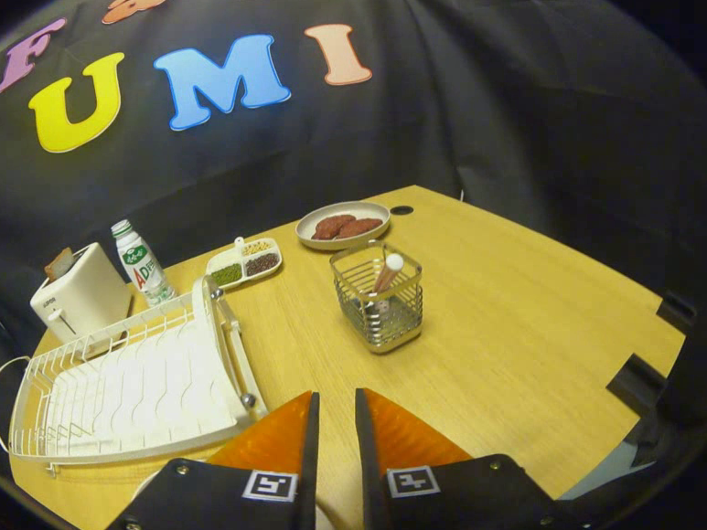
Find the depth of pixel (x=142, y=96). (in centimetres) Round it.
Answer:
50 cm
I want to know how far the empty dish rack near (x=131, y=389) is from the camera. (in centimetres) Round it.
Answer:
28 cm
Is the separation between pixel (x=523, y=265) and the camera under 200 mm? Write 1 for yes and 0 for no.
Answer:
0
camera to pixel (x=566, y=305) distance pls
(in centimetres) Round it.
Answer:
29 cm
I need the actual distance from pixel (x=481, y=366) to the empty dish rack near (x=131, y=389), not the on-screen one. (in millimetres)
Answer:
424 mm
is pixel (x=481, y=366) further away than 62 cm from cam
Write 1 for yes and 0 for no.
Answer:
0
